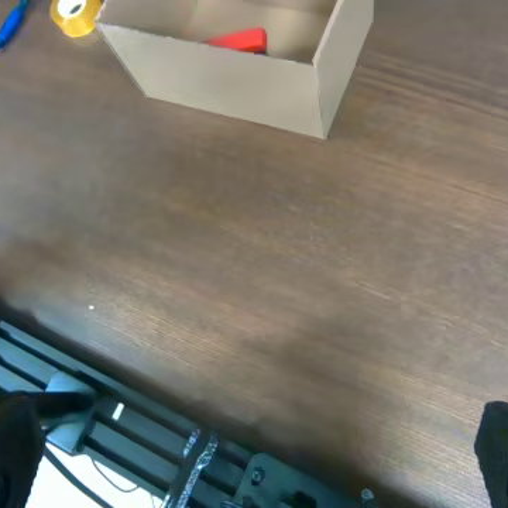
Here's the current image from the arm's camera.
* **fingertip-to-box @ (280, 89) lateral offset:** 13mm right
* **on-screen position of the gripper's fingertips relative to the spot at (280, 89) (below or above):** below
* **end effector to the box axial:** 315mm
